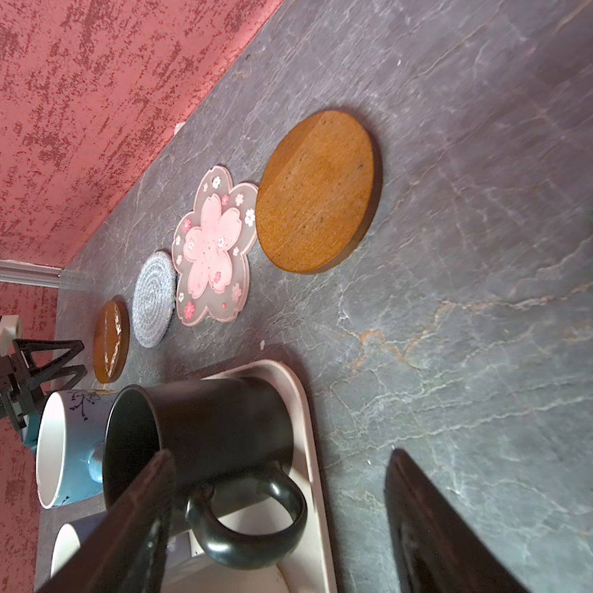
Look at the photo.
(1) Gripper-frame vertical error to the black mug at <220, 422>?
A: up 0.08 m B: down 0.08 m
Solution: B
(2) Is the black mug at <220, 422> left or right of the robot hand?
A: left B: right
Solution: A
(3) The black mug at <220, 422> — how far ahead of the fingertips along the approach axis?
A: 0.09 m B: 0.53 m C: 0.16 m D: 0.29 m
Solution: A
